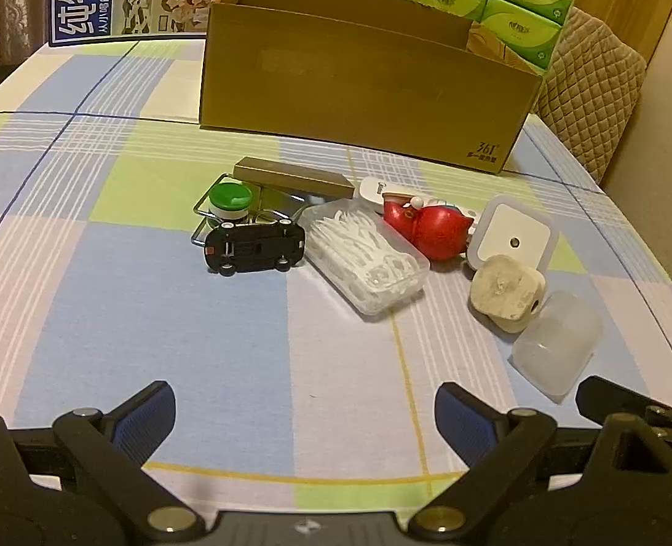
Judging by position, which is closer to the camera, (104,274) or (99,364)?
(99,364)

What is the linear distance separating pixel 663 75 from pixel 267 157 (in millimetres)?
1043

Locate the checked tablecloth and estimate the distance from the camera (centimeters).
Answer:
(73, 317), 23.6 centimeters

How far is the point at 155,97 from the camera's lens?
44.7 centimetres

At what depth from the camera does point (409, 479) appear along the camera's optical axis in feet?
0.717

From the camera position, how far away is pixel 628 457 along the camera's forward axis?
0.255 feet

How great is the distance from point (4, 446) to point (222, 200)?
0.243m

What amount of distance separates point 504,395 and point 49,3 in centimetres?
68.5

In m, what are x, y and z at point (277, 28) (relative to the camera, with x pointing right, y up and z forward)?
(-0.048, 0.212, 0.355)

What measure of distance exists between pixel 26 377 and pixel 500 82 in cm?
46.0

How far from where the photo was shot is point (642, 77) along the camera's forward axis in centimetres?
83.1

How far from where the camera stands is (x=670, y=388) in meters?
0.313

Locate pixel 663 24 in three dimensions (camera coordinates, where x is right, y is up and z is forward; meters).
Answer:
(0.823, 0.608, 0.790)

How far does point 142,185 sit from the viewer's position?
0.339m

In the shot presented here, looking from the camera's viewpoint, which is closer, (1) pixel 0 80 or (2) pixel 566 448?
(2) pixel 566 448

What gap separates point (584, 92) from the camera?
854 millimetres

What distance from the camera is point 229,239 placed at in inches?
11.06

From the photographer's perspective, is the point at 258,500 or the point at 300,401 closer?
the point at 258,500
